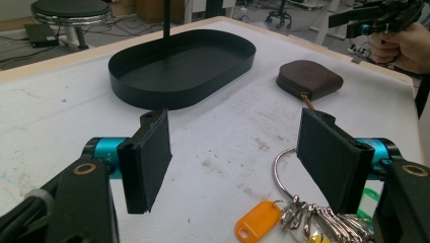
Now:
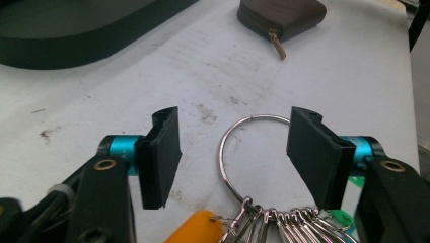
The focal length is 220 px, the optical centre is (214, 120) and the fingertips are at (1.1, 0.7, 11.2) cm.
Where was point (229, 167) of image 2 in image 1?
[281, 178]
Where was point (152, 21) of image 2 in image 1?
[220, 84]
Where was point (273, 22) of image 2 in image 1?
[304, 87]
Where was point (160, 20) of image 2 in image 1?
[224, 83]
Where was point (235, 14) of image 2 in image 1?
[275, 81]
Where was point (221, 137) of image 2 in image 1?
[273, 159]
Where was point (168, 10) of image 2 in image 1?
[230, 77]
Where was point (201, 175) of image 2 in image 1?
[263, 181]
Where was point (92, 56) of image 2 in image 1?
[184, 103]
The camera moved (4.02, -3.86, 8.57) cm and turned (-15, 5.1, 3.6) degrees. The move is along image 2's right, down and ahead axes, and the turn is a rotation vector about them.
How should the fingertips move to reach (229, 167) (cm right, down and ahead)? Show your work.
In image 1: (281, 178)
Lens distortion: small
With the camera's turn undone = (281, 178) rotated by (15, -5.1, -3.6) degrees = (260, 115)
Shift in y = 115 − 167 = -52 px
Pixels from centre = 115 − 120 = -5 px
Depth = (focal length × move down − pixels from centre × move ahead) ÷ shift = (220 × (-3.86) − (-5) × 8.57) ÷ (-52) = (-849.2 − (-42.85)) ÷ (-52) = -806.35 ÷ (-52) = 15.5 cm
Right of the camera = (x − centre x) × depth ÷ focal length = (229 − 214) × 15.5 ÷ 220 = 1.1 cm
Down from the camera = (y − centre y) × depth ÷ focal length = (167 − 120) × 15.5 ÷ 220 = 3.3 cm
From the fingertips = (right, down, depth) − fingertips = (1.1, 3.3, 15.5) − (1.1, 0.7, 11.2) = (0.0, 2.6, 4.3) cm
Would the fingertips close on that exact spot? no
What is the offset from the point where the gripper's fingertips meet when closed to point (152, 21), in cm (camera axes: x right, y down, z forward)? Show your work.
In image 1: (220, 84)
Lens distortion: small
With the camera's turn undone = (220, 84) rotated by (15, -5.1, -3.6) degrees = (196, 21)
Shift in x = 196 − 152 = 44 px
Pixels from centre = 196 − 214 = -18 px
Depth = (focal length × move right − pixels from centre × move ahead) ÷ shift = (220 × 4.02 − (-18) × 8.57) ÷ 44 = (884.4 − (-154.26)) ÷ 44 = 1038.66 ÷ 44 = 23.6 cm
Right of the camera = (x − centre x) × depth ÷ focal length = (152 − 214) × 23.6 ÷ 220 = -6.7 cm
Down from the camera = (y − centre y) × depth ÷ focal length = (21 − 120) × 23.6 ÷ 220 = -10.6 cm
From the fingertips = (right, down, depth) − fingertips = (-6.7, -10.6, 23.6) − (1.1, 0.7, 11.2) = (-7.8, -11.3, 12.4) cm
Would the fingertips close on that exact spot? no
